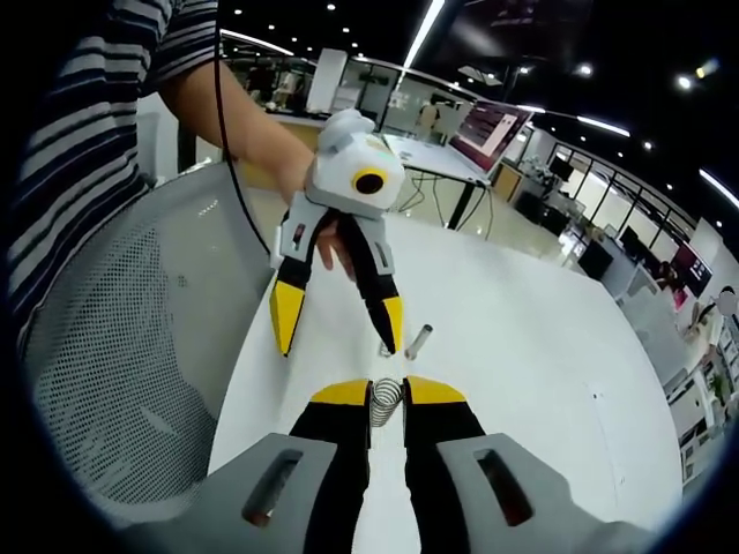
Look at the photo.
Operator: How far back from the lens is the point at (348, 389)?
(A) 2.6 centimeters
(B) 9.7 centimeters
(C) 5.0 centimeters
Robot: (B)
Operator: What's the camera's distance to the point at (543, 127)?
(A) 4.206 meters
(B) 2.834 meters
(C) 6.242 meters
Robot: (A)
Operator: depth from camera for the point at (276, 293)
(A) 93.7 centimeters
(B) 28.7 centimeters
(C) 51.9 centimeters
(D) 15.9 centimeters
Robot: (D)
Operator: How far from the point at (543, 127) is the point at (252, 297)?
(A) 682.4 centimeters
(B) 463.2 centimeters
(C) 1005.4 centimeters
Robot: (A)
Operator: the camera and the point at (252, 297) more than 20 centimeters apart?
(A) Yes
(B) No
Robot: (A)
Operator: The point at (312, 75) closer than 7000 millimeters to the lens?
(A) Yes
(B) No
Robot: (A)
